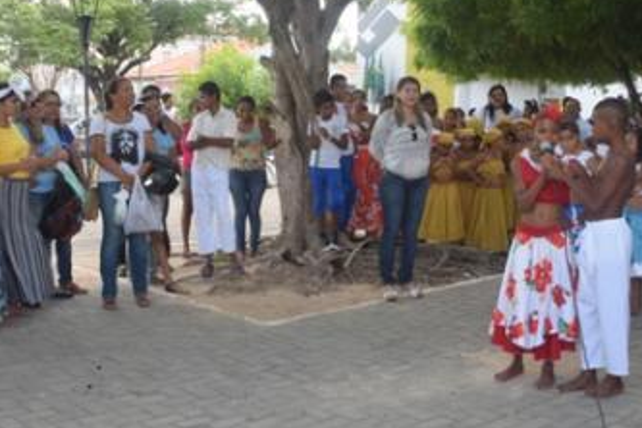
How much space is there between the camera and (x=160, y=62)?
6495cm

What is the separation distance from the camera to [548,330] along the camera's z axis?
222 inches

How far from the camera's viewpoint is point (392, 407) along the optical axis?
5.43 m

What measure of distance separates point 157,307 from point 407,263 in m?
2.26

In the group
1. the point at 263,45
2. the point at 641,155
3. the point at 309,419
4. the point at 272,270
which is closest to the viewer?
the point at 309,419

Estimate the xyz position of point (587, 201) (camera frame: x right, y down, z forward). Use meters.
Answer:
(1.54, -0.07, 5.33)

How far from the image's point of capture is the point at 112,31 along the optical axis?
1382 inches

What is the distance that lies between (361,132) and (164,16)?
25318mm

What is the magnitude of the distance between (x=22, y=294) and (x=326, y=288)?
2.75 metres

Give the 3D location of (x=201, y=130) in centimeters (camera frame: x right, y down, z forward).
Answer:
(-119, -84, 938)

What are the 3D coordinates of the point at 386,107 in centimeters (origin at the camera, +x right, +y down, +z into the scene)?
(65, -106, 917)

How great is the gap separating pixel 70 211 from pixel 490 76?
14516mm

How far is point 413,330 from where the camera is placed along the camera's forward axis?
7288mm

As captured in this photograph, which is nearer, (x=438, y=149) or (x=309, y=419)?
(x=309, y=419)

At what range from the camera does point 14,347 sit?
6.85 m

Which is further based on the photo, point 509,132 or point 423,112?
point 509,132

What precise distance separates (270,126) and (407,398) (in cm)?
536

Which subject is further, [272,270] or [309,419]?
[272,270]

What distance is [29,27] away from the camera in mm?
32867

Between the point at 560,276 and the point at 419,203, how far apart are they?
2.97 m

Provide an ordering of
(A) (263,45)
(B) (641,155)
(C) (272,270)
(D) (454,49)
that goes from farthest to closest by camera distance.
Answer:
(A) (263,45) → (D) (454,49) → (C) (272,270) → (B) (641,155)

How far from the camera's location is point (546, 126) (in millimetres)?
5655

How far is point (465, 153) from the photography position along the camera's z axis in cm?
1100
